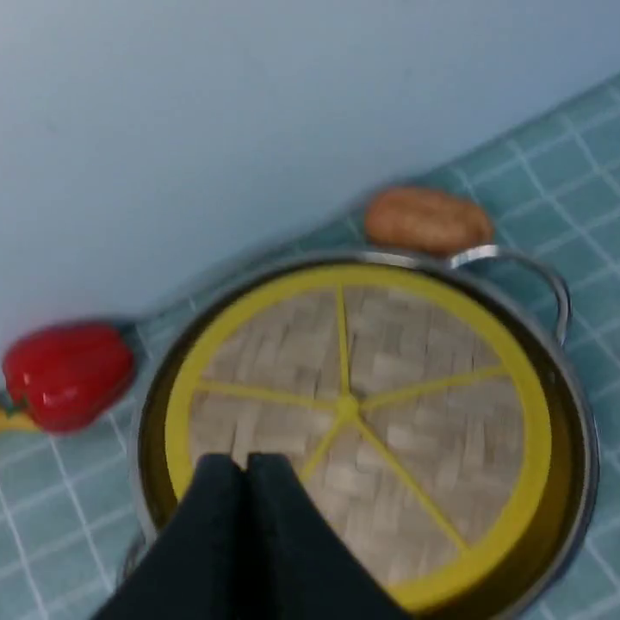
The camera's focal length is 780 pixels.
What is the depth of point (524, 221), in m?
0.58
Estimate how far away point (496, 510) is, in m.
0.41
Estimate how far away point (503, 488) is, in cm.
41.2
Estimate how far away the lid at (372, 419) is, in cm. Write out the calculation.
True span ≈ 21.6 cm
Edges: (199, 336), (540, 500)
Span in pixels = sqrt((540 - 199)^2 + (500 - 336)^2) = 378 px
Depth = focal length * true span / span in pixels = 780 * 21.6 / 378 = 44.6 cm
